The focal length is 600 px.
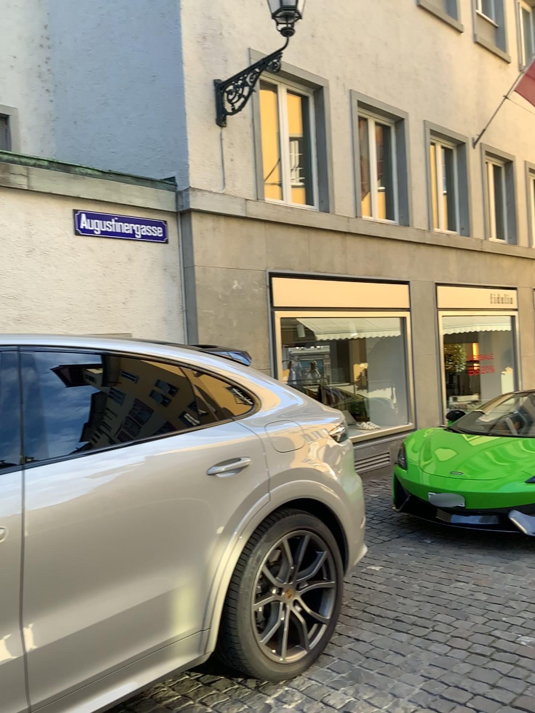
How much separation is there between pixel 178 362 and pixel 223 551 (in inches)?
33.5

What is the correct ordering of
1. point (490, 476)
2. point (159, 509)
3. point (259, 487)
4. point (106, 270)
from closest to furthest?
point (159, 509)
point (259, 487)
point (490, 476)
point (106, 270)

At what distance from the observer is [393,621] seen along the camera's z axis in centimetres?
320

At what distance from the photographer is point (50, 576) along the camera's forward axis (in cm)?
194

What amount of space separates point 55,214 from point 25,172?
0.37 metres

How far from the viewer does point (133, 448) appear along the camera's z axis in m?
2.26

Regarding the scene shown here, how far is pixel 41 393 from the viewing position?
2125 mm

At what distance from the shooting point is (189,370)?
9.07ft

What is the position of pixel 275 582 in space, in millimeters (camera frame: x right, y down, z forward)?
(44, 1078, 2746)

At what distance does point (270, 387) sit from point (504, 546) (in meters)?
2.61

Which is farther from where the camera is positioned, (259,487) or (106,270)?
(106,270)

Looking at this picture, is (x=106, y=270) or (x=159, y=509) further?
(x=106, y=270)

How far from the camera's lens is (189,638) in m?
2.34

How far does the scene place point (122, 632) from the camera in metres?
2.10

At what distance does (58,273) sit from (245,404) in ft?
8.45

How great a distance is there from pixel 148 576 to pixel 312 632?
1.02 m

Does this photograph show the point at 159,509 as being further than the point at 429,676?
No

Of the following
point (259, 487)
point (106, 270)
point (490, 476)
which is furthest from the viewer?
point (106, 270)

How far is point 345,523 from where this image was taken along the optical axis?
3.03m

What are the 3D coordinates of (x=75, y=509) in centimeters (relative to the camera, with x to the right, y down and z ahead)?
(-65, 55, 201)

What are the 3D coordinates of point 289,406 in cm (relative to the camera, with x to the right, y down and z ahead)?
(12, 29, 300)

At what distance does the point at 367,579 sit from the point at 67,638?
7.73 feet

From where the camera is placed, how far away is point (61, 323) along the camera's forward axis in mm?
4715
